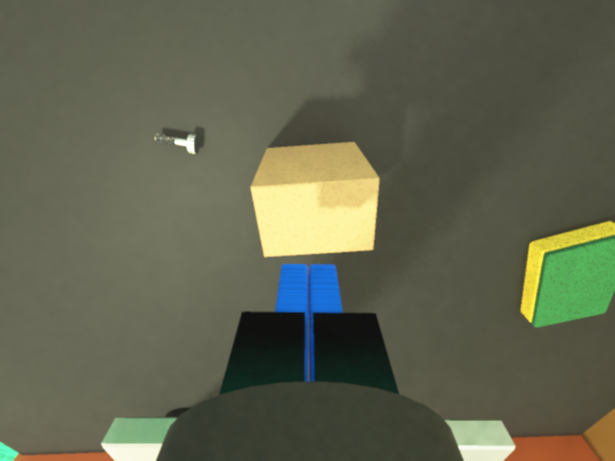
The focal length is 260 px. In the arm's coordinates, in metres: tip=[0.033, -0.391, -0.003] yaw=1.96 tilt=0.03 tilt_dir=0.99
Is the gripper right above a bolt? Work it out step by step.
Bolt: at (190, 142)
Spot straight below the gripper: (306, 226)
Offset right in the picture ≈ -0.083 m
Offset up in the picture ≈ 0.031 m
Picture right, in the arm's axes = (cos(yaw), sin(yaw)) = (cos(1.96), sin(1.96)) = (-0.379, 0.925)
Picture up, in the arm's axes = (-sin(yaw), cos(yaw)) = (-0.925, -0.379)
Move = offset right × picture right + offset up × picture up = -0.083 × (-0.379, 0.925) + 0.031 × (-0.925, -0.379) = (0.003, -0.089) m
New position = tip + move = (0.033, -0.391) + (0.003, -0.089) = (0.036, -0.480) m
Distance to move = √(0.003² + (-0.089)²) = 0.089 m
Lined up (within 0.02 m)? 0.089 ≥ 0.02, so no
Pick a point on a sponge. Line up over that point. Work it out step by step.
Sponge: at (570, 276)
Spot straight below the gripper: (306, 226)
Offset right in the picture ≈ 0.260 m
Offset up in the picture ≈ -0.090 m
Picture right, in the arm's axes = (cos(yaw), sin(yaw)) = (cos(1.96), sin(1.96)) = (-0.379, 0.925)
Picture up, in the arm's axes = (-sin(yaw), cos(yaw)) = (-0.925, -0.379)
Move = offset right × picture right + offset up × picture up = 0.260 × (-0.379, 0.925) + (-0.090) × (-0.925, -0.379) = (-0.015, 0.275) m
New position = tip + move = (0.033, -0.391) + (-0.015, 0.275) = (0.018, -0.116) m
Distance to move = √((-0.015)² + 0.275²) = 0.275 m
Lined up before the move (within 0.02 m)? 0.275 ≥ 0.02, so no
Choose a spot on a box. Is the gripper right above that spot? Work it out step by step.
Box: at (315, 200)
Spot straight below the gripper: (306, 226)
Offset right in the picture ≈ 0.005 m
Offset up in the picture ≈ 0.016 m
Picture right, in the arm's axes = (cos(yaw), sin(yaw)) = (cos(1.96), sin(1.96)) = (-0.379, 0.925)
Picture up, in the arm's axes = (-sin(yaw), cos(yaw)) = (-0.925, -0.379)
Move = offset right × picture right + offset up × picture up = 0.005 × (-0.379, 0.925) + 0.016 × (-0.925, -0.379) = (-0.017, -0.001) m
New position = tip + move = (0.033, -0.391) + (-0.017, -0.001) = (0.016, -0.392) m
Distance to move = √((-0.017)² + (-0.001)²) = 0.017 m
Lined up (within 0.02 m)? 0.017 < 0.02, so yes
